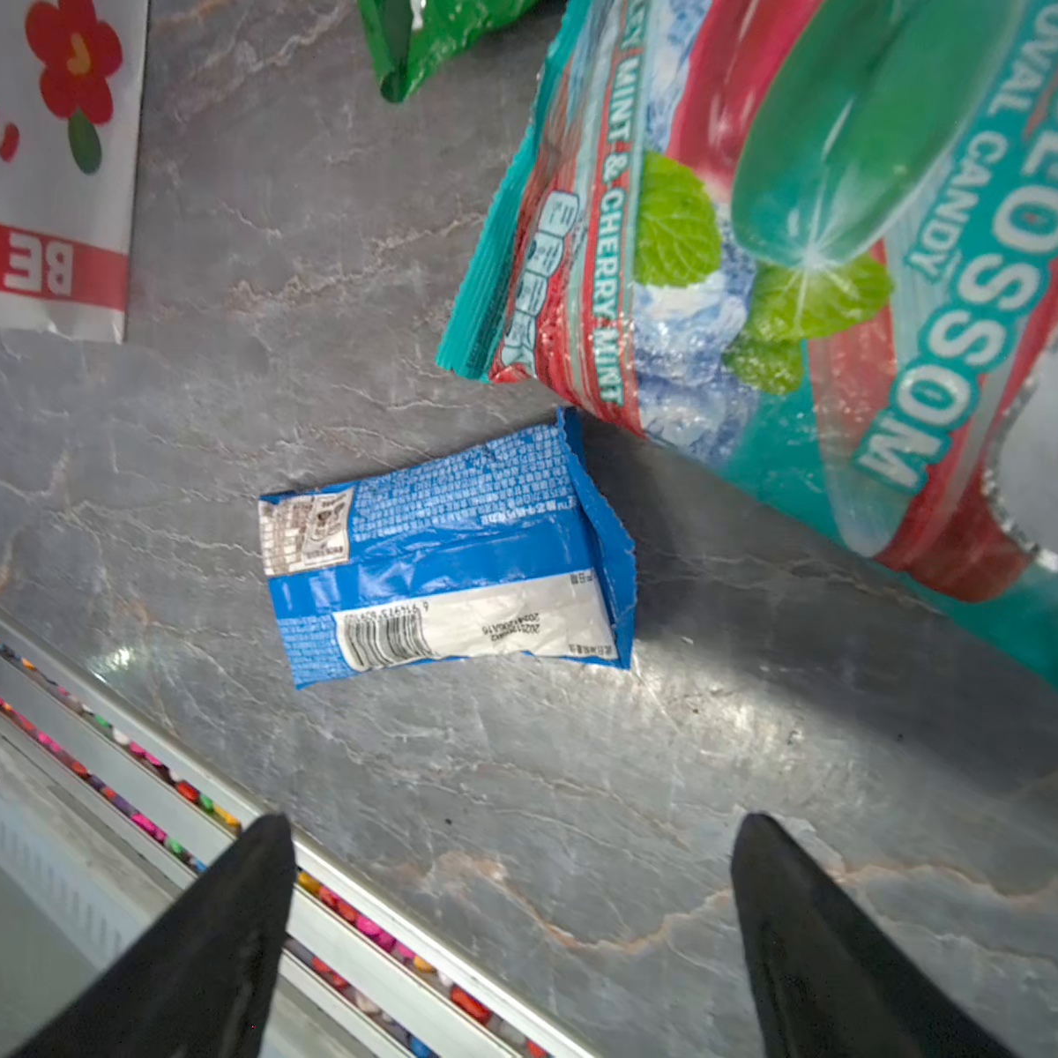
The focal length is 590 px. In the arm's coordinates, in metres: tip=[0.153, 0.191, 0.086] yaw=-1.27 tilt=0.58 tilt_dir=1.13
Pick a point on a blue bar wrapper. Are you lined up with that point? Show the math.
Blue bar wrapper: pixel (464, 556)
Going straight down, the gripper lands at: (625, 681)
Error right in the image: about -0.039 m
Error up in the image: about 0.032 m
Image right, in the arm's axes = (cos(yaw), sin(yaw)) = (cos(-1.27), sin(-1.27)) = (0.296, -0.955)
Image up, in the arm's axes = (-sin(yaw), cos(yaw)) = (0.955, 0.296)
Move = error right * image right + error up * image up = -0.039 * (0.296, -0.955) + 0.032 * (0.955, 0.296) = (0.019, 0.047) m
New position = tip + move = (0.153, 0.191) + (0.019, 0.047) = (0.172, 0.238) m
Length of the move = sqrt(0.019^2 + 0.047^2) = 0.051 m
Lined up (within 0.02 m)? 0.051 >= 0.02, so no
